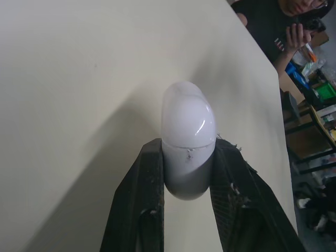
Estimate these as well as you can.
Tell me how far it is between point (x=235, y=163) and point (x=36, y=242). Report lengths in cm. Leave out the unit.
7.5
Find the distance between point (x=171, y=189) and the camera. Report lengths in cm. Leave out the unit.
7.8
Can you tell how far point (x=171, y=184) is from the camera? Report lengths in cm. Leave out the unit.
7.6
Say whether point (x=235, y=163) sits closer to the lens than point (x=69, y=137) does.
yes
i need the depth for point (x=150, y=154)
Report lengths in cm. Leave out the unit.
7.1
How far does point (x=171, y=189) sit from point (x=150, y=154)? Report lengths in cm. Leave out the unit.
1.7
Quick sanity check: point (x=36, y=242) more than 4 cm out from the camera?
yes
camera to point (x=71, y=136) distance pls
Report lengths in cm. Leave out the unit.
9.7
